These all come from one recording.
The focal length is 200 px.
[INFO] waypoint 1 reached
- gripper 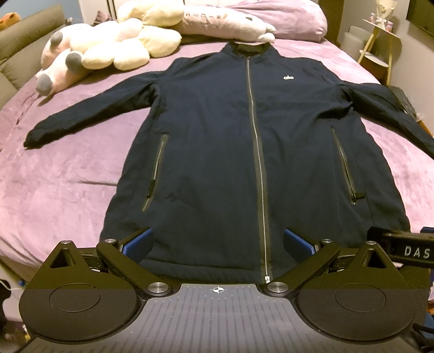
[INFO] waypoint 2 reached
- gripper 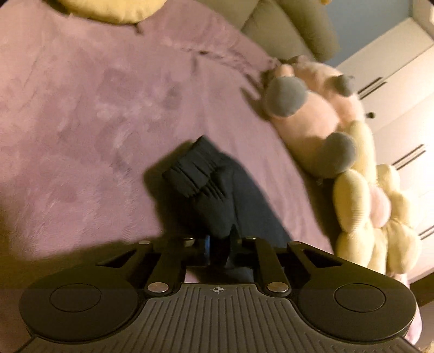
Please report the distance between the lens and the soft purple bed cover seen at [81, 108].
0.140 m
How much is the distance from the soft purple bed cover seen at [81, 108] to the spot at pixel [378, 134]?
2.229 m
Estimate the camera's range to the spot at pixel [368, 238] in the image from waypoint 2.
0.399 m
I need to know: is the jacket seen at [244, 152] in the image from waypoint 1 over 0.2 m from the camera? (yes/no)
yes
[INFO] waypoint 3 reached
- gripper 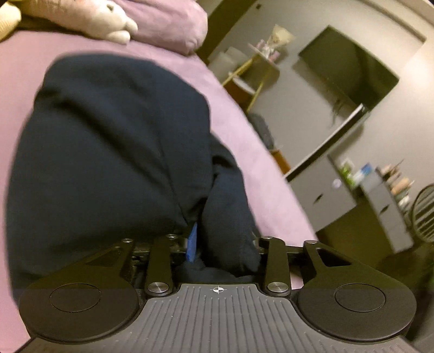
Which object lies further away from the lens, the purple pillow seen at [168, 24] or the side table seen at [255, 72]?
the side table
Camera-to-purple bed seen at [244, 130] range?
0.599 m
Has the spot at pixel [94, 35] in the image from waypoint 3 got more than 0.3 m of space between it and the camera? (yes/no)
yes
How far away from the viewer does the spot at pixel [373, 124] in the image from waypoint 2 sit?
1.539 m
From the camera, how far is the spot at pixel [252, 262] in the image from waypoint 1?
0.244 m
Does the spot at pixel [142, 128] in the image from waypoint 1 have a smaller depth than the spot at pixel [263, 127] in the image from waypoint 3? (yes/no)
yes
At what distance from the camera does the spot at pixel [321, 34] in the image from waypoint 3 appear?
1.475 m
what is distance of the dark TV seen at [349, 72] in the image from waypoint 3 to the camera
1.328 m
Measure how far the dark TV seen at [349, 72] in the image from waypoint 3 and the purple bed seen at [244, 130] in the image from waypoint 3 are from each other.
1.534 m
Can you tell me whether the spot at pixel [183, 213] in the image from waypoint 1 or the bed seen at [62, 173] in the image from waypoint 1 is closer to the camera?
the spot at pixel [183, 213] in the image from waypoint 1
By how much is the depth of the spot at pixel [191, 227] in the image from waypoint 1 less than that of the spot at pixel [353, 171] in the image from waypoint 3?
1.057 m
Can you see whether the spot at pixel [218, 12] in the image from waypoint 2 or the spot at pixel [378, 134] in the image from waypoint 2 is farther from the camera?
the spot at pixel [378, 134] in the image from waypoint 2
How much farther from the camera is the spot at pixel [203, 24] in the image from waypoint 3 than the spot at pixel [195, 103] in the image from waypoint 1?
0.294 m
